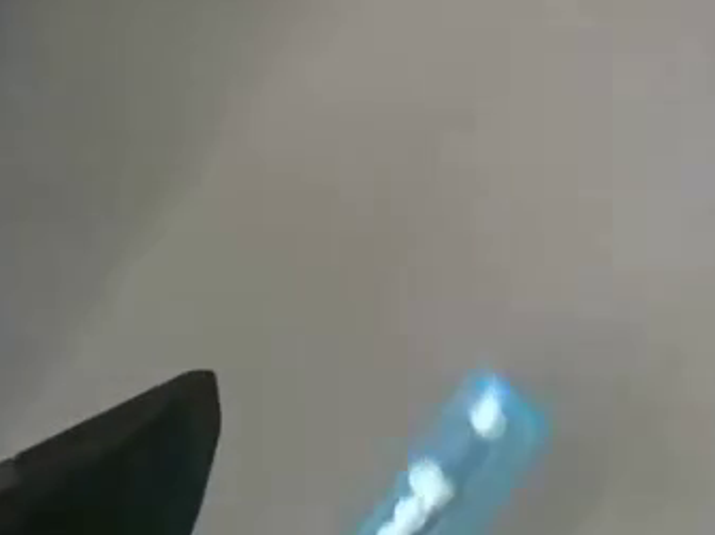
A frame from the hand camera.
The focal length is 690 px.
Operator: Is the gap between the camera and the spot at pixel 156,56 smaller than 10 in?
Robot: yes
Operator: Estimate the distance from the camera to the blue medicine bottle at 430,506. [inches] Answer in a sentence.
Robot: It's 6.1 in away.
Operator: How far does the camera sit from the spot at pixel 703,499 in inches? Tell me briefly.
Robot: 6.6 in or so.
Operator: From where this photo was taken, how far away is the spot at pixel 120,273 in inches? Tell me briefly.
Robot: Estimated at 6.7 in.
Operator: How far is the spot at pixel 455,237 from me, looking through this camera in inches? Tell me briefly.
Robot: 6.6 in.
